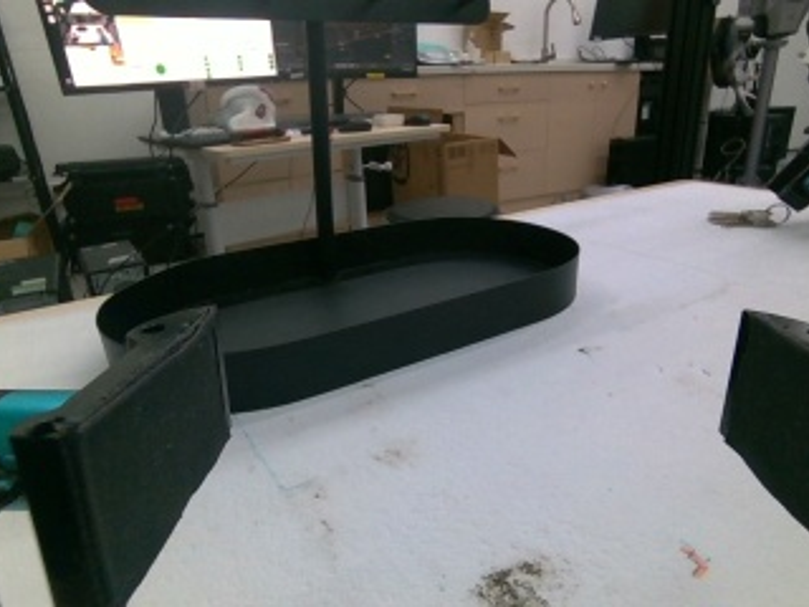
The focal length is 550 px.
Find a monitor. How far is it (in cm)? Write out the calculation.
Location: (117, 51)
Edges: (49, 46), (271, 46)
Size in the image = 271 - 49 = 222 px
Actual size ≈ 58.1 cm
Distance from the camera = focal length × actual size / size in the image = 550 × 58.1 / 222 = 143.9 cm
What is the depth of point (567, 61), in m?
3.233
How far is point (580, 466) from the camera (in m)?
0.205
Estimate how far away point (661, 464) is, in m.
0.205
